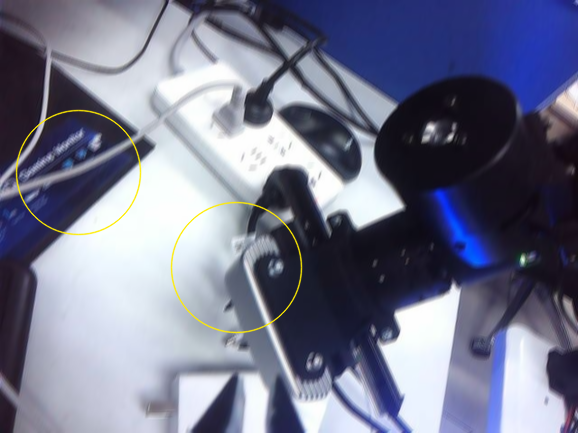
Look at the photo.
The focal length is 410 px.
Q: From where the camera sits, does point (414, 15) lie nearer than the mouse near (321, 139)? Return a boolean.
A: false
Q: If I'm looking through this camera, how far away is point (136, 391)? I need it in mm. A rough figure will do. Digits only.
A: 267
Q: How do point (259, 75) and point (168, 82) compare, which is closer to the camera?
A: point (168, 82)
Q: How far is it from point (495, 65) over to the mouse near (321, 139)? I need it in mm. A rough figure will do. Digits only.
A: 320
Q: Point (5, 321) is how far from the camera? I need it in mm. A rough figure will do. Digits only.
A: 232
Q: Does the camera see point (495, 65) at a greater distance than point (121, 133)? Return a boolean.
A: true
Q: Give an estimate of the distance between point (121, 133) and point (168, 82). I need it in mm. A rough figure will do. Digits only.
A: 66
